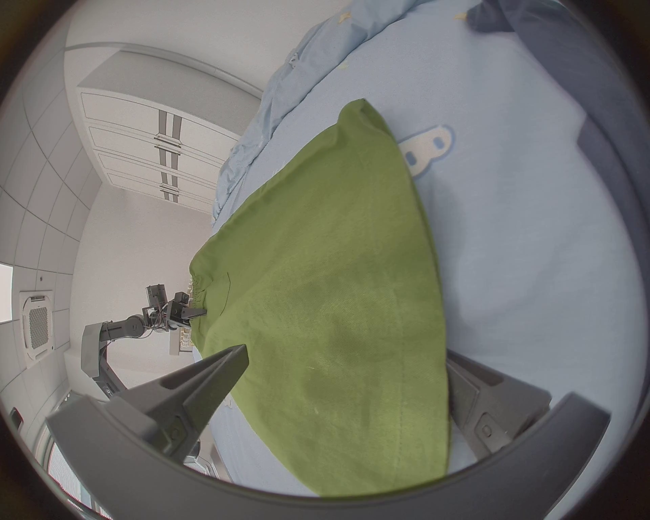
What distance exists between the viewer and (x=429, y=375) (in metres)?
0.062

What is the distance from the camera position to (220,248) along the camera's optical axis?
0.831ft

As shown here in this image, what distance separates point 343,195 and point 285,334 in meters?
0.103

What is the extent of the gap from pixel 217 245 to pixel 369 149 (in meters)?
0.256

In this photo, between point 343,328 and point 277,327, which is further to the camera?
point 277,327

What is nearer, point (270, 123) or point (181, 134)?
point (270, 123)

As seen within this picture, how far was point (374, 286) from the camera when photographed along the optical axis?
0.271ft

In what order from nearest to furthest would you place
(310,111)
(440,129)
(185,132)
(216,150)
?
(440,129), (310,111), (185,132), (216,150)

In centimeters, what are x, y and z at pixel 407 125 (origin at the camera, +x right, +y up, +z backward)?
(5.8, 9.5, -9.7)

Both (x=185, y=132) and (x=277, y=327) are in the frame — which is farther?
(x=185, y=132)

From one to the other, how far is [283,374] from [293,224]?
118 mm

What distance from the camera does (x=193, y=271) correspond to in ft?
1.175

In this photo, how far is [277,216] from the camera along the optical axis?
0.170 meters

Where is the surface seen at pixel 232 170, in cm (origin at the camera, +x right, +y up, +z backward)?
(-39.2, 38.8, -64.8)

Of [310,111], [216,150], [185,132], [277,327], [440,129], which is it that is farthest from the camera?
[216,150]

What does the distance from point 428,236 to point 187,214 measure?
9.382 feet

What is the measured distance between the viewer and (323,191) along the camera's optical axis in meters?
0.128

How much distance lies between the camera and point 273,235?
171 millimetres

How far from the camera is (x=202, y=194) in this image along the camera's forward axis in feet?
5.517

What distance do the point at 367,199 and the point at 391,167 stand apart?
0.90 inches

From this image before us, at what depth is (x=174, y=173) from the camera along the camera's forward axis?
127.5 cm

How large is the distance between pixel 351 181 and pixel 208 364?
0.130 m

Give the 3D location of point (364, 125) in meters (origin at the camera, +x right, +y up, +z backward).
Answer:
(0.026, 0.086, -0.093)
